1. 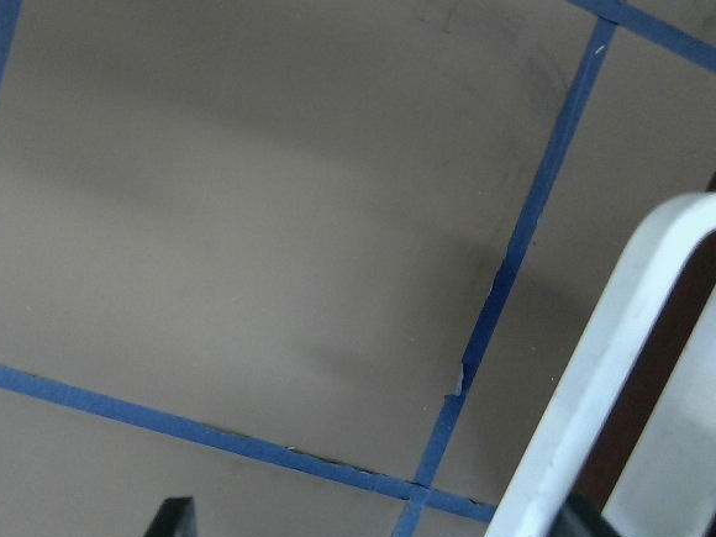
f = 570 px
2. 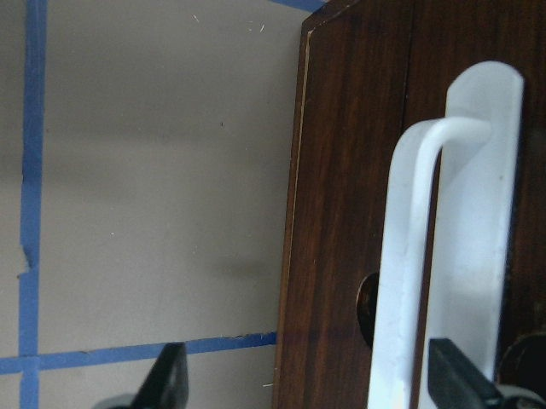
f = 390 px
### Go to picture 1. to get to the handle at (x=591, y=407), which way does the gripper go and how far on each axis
Right: 5.2 centimeters, then up: 3.4 centimeters, then back: 2.0 centimeters

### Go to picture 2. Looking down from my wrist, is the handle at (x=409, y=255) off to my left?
No

